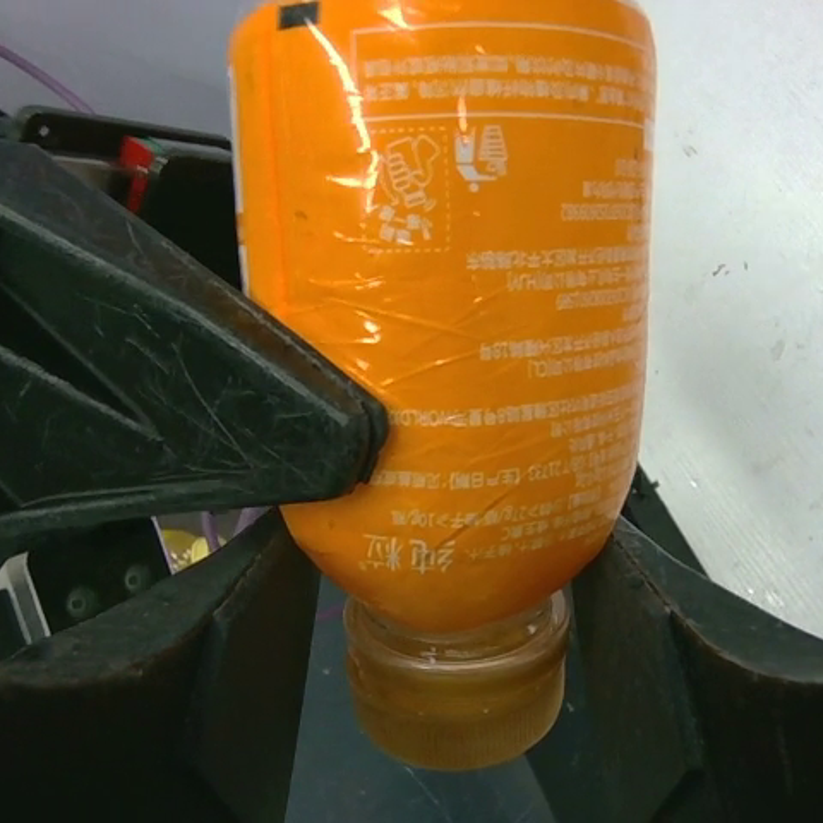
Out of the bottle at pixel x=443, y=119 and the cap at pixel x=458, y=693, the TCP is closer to the cap.
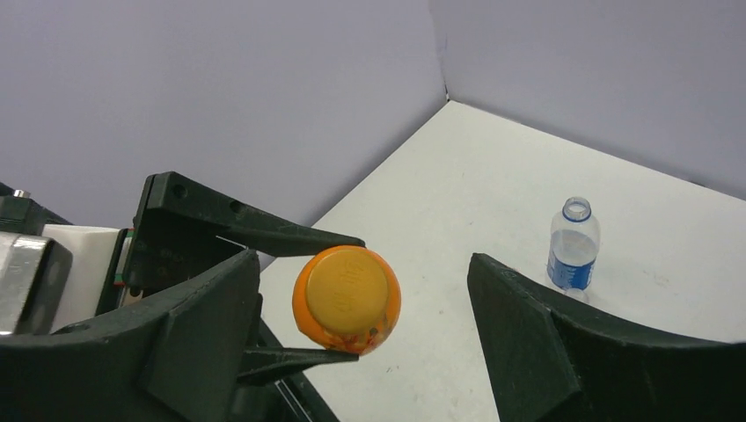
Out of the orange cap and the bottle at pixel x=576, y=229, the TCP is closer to the orange cap.
